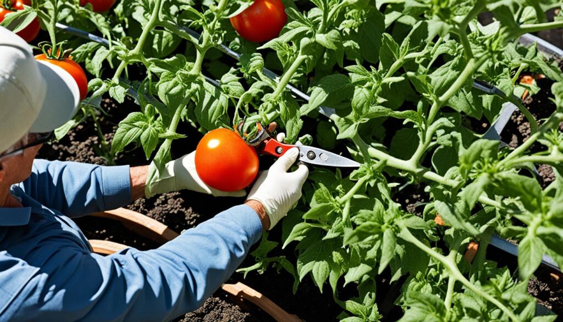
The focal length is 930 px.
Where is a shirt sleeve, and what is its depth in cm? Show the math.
Location: (78, 186)
Opposite edges: (20, 183), (131, 190)
Size in pixels = sqrt((131 - 20)^2 + (190 - 183)^2) = 111 px
Real size: about 17.9 cm
Depth = focal length * real size / size in pixels = 930 * 17.9 / 111 = 150.0 cm
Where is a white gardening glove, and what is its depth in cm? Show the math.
Location: (182, 179)
Opposite edges: (149, 173), (244, 191)
Size in pixels = sqrt((244 - 149)^2 + (191 - 173)^2) = 97 px
Real size: about 16.1 cm
Depth = focal length * real size / size in pixels = 930 * 16.1 / 97 = 154.4 cm
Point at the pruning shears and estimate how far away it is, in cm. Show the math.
Location: (304, 151)
Opposite edges: (238, 126), (358, 167)
Size in pixels = sqrt((358 - 238)^2 + (167 - 126)^2) = 127 px
Real size: about 19.8 cm
Depth = focal length * real size / size in pixels = 930 * 19.8 / 127 = 145.0 cm
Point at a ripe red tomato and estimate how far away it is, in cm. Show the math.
Location: (226, 161)
Opposite edges: (201, 140), (252, 182)
Size in pixels = sqrt((252 - 201)^2 + (182 - 140)^2) = 66 px
Real size: about 10.1 cm
Depth = focal length * real size / size in pixels = 930 * 10.1 / 66 = 142.3 cm
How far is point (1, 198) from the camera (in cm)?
128.6
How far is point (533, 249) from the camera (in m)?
1.146
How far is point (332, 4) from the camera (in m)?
1.406
